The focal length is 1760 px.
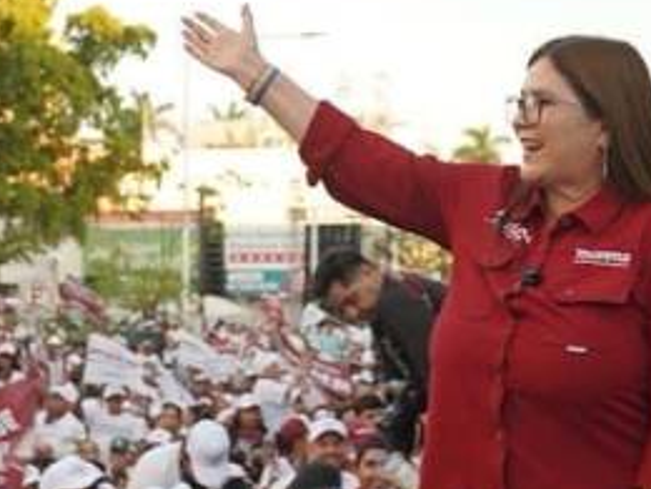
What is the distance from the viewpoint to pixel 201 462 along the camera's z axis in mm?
11160

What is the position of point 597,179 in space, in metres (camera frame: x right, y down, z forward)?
(0.47, -0.11, 3.04)

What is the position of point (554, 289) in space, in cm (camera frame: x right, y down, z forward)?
(38, 7, 291)

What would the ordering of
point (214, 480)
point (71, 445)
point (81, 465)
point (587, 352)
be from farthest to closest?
point (71, 445)
point (214, 480)
point (81, 465)
point (587, 352)

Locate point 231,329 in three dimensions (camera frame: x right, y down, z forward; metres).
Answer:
(-2.33, 2.12, 43.85)

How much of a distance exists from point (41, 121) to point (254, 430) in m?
29.7

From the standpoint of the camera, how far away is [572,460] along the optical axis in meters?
2.90

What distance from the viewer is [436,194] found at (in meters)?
3.17

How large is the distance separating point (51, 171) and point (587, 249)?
43919mm

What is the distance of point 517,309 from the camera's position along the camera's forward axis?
293 cm

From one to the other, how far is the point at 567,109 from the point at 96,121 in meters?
43.9

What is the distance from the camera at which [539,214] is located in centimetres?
306

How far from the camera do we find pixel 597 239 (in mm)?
2943

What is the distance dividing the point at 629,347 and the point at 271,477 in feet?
32.1

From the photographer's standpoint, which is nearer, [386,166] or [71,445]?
[386,166]

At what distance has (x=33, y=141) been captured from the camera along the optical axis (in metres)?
45.2

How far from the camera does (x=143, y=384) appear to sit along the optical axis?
17620 millimetres

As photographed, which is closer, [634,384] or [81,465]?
[634,384]

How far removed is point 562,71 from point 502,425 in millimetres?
617

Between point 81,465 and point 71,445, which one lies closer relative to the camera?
point 81,465

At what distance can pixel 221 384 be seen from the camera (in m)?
22.7

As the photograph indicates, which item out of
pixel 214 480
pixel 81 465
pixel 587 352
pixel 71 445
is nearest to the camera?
pixel 587 352

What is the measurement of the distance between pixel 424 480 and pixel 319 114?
0.67 meters
